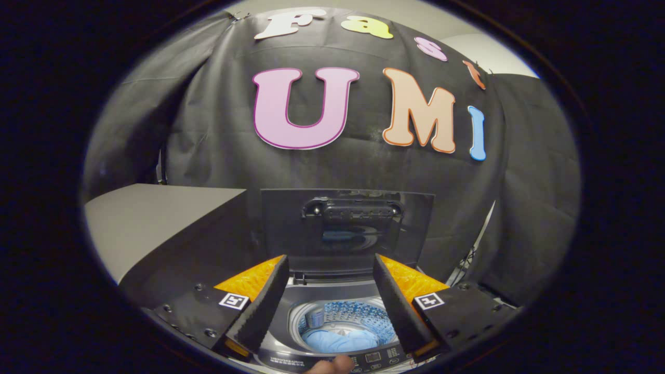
Along the camera's viewing axis, point column 373, row 112 is 16 inches out.
The scene depth at point column 382, row 252 is 13 inches.
In the real scene, point column 360, row 80 and point column 373, row 112 are separated by 5 inches, point to point.
In the real scene, point column 256, row 96 and point column 242, row 121 are separated by 3 inches, point to point.
Taking depth into account, point column 357, row 110 and point column 382, row 252 are 16 inches apart.
The scene depth at point column 256, row 96 is 14 inches.
